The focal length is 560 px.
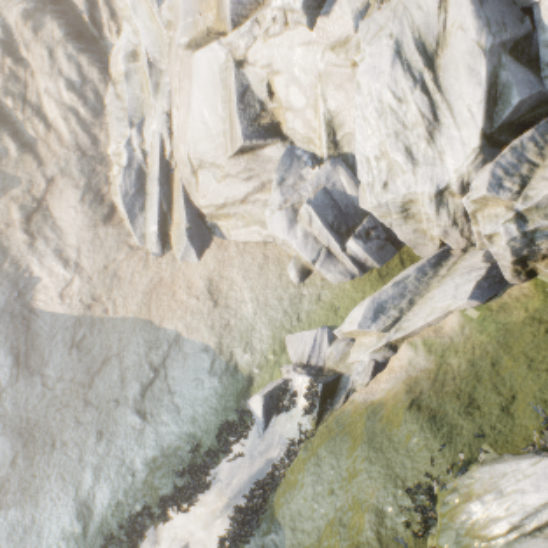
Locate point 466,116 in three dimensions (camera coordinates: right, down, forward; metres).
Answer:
(4.62, -3.74, 13.05)

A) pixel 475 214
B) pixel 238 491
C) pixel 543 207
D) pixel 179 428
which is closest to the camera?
pixel 543 207

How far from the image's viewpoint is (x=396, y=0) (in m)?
15.4

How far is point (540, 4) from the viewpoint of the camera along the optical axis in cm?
1267

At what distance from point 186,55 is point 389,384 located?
15.5m

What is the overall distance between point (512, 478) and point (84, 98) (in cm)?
2881

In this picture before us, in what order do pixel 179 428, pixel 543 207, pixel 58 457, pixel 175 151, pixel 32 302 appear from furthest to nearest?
1. pixel 32 302
2. pixel 175 151
3. pixel 58 457
4. pixel 179 428
5. pixel 543 207

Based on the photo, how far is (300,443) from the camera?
15173 mm

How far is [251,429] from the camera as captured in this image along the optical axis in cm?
1698

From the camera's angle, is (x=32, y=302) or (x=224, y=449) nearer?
(x=224, y=449)

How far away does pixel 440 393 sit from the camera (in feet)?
39.3

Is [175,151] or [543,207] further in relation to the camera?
[175,151]

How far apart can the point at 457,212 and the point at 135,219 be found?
16.3 metres

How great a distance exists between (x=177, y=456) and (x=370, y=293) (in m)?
8.34

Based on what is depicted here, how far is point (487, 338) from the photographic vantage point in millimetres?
12055

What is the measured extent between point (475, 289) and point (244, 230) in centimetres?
1087

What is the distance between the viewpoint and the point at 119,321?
2423 cm

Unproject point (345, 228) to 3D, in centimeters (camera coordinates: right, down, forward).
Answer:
(232, -141, 1758)

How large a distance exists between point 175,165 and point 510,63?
15455 millimetres

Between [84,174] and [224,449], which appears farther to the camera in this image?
[84,174]

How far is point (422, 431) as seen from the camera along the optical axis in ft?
37.2

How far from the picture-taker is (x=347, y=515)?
11813mm

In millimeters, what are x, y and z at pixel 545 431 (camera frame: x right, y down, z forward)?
(4701, 2734, 9111)
